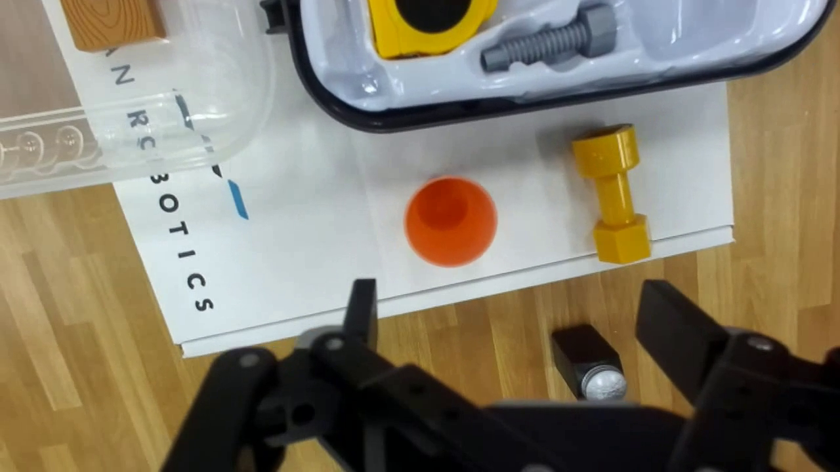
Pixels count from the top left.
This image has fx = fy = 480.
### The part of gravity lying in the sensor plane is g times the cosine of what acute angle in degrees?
about 76 deg

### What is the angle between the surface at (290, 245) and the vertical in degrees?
about 88 deg

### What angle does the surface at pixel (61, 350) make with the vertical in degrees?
about 90 deg

